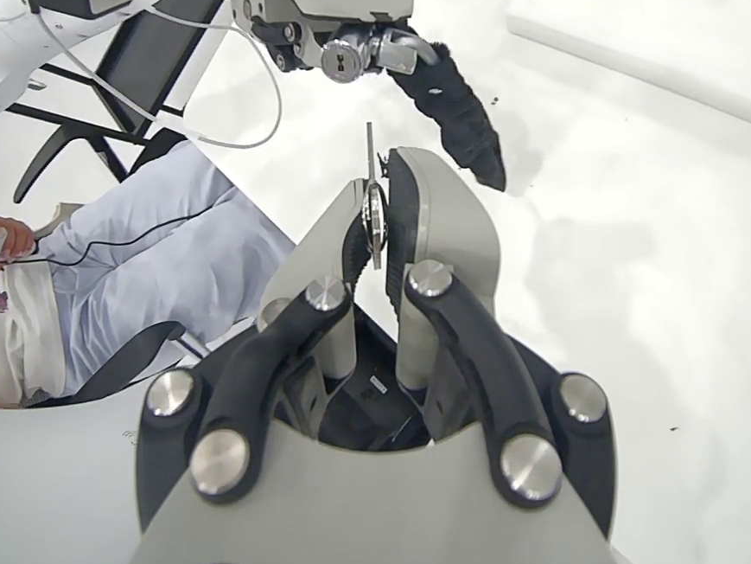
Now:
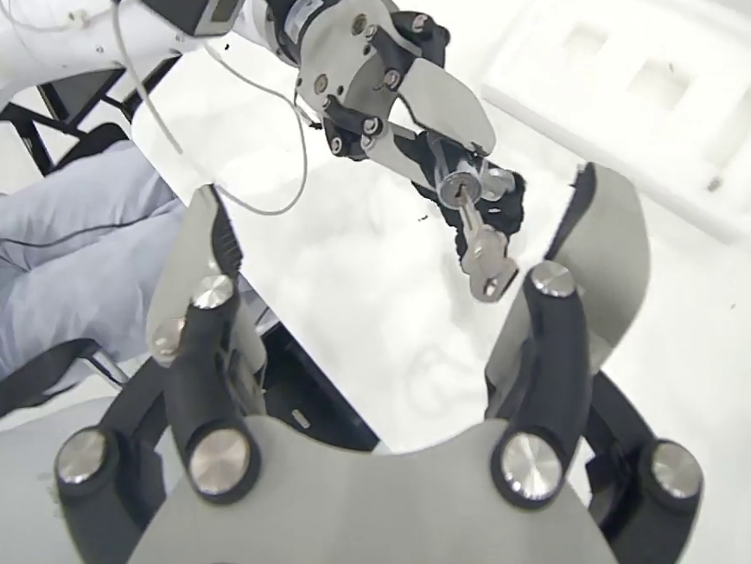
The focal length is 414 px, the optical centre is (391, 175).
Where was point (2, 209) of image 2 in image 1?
[87, 216]
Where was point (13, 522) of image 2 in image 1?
[103, 475]
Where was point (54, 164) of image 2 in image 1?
[127, 172]
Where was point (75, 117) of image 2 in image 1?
[140, 128]
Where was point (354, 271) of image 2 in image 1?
hidden
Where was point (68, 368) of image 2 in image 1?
[158, 350]
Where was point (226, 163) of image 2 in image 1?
[270, 142]
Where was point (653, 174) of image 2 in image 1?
[709, 78]
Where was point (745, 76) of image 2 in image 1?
out of view
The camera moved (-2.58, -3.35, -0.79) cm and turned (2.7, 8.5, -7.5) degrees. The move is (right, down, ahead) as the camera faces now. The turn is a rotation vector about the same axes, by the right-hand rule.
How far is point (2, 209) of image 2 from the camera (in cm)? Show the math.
Match in image 1: (87, 216)
Lens distortion: too large to triangulate
Depth: about 71.4 cm
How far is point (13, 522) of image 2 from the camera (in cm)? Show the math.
Match in image 1: (103, 475)
Lens distortion: too large to triangulate
Depth: about 25.3 cm
